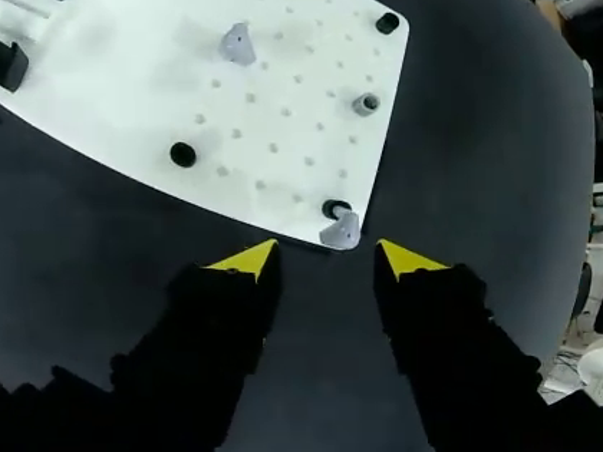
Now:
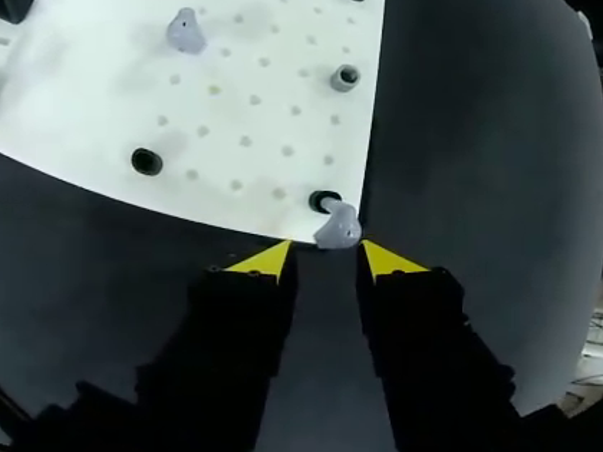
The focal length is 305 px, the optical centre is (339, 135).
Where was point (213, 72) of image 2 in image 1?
[251, 82]
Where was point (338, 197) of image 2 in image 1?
[348, 206]
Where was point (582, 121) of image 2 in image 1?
[571, 164]
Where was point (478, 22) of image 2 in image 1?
[488, 63]
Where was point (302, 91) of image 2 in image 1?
[327, 109]
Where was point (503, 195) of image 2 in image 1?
[489, 224]
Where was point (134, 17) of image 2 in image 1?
[181, 17]
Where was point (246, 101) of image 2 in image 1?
[277, 112]
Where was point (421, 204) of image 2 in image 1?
[416, 222]
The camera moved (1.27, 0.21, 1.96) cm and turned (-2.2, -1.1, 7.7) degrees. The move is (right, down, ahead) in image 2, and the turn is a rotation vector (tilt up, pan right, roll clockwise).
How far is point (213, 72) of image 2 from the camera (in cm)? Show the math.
Match in image 1: (251, 82)
Lens distortion: too large to triangulate
Estimated depth ≈ 13.3 cm
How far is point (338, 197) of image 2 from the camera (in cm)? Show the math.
Match in image 1: (348, 206)
Lens distortion: small
With the camera's turn undone = (348, 206) rotated by (2.2, 1.1, -7.7) degrees = (362, 192)
Shift in x = 362 − 338 = 24 px
Pixels from centre = 362 − 339 = 23 px
Depth = (focal length × move right − pixels from centre × move ahead) ÷ shift = (305 × 1.27 − 23 × 1.96) ÷ 24 = (387.35 − 45.08) ÷ 24 = 342.27 ÷ 24 = 14.3 cm
